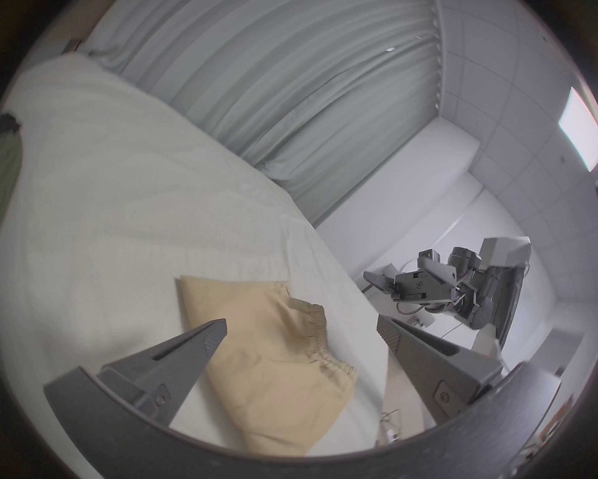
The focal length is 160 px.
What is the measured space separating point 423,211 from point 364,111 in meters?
1.487

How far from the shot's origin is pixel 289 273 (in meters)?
0.425

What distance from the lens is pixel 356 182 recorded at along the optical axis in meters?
1.945

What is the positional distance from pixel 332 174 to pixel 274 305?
1.685 m

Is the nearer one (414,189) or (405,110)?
(405,110)

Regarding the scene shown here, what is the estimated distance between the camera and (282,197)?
46.31 inches

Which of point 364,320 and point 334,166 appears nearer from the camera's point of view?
point 364,320

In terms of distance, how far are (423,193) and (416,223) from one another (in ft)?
1.465

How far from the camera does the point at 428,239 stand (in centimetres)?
207.2

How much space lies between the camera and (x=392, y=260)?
220.9cm

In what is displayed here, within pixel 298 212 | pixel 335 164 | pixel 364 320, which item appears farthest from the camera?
pixel 335 164

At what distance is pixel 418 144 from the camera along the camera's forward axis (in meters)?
1.753

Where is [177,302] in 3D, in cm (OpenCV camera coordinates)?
(-14.9, 7.6, 16.1)

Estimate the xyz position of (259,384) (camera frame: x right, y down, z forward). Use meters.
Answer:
(-0.038, 0.141, 0.123)

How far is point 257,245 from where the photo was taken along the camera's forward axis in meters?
0.407

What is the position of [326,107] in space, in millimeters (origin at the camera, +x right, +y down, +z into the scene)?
(215, -1031, 1038)

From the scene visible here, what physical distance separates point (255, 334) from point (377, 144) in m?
2.109

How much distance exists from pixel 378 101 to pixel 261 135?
1.160 meters

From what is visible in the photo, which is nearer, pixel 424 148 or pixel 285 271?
pixel 285 271

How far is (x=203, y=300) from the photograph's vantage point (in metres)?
0.169

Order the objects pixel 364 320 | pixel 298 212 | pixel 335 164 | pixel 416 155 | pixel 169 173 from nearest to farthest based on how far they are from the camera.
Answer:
1. pixel 169 173
2. pixel 364 320
3. pixel 298 212
4. pixel 335 164
5. pixel 416 155

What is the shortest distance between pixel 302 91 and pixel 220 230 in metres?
1.193

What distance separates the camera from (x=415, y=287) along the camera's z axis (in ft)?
0.723
